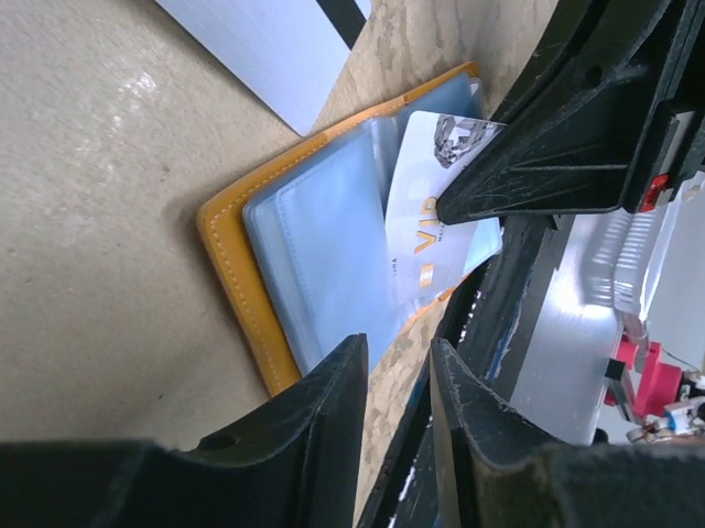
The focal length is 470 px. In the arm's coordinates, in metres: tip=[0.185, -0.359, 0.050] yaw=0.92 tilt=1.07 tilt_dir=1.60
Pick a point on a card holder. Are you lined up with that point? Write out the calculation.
Card holder: pixel (221, 226)
Spot straight below the gripper: (324, 323)
Gap right in the picture ≈ -0.034 m
Gap up in the picture ≈ 0.038 m
Picture right, in the arm's axes = (cos(yaw), sin(yaw)) = (cos(0.92), sin(0.92)) = (0.606, 0.796)
Picture up, in the arm's axes = (-sin(yaw), cos(yaw)) = (-0.796, 0.606)
Move = gap right · picture right + gap up · picture up = -0.034 · (0.606, 0.796) + 0.038 · (-0.796, 0.606) = (-0.051, -0.004) m
Goal = tip + move = (0.185, -0.359) + (-0.051, -0.004) = (0.134, -0.363) m
Length of the move = √((-0.051)² + (-0.004)²) = 0.051 m
Lined up (within 0.02 m)? 0.051 ≥ 0.02, so no
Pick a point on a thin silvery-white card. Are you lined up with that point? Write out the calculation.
Thin silvery-white card: pixel (445, 140)
Spot straight below the gripper: (324, 323)
Gap right in the picture ≈ 0.053 m
Gap up in the picture ≈ 0.062 m
Picture right, in the arm's axes = (cos(yaw), sin(yaw)) = (cos(0.92), sin(0.92)) = (0.606, 0.796)
Picture up, in the arm's axes = (-sin(yaw), cos(yaw)) = (-0.796, 0.606)
Move = gap right · picture right + gap up · picture up = 0.053 · (0.606, 0.796) + 0.062 · (-0.796, 0.606) = (-0.017, 0.080) m
Goal = tip + move = (0.185, -0.359) + (-0.017, 0.080) = (0.168, -0.279) m
Length of the move = √((-0.017)² + 0.080²) = 0.082 m
Lined up (within 0.02 m)? 0.082 ≥ 0.02, so no
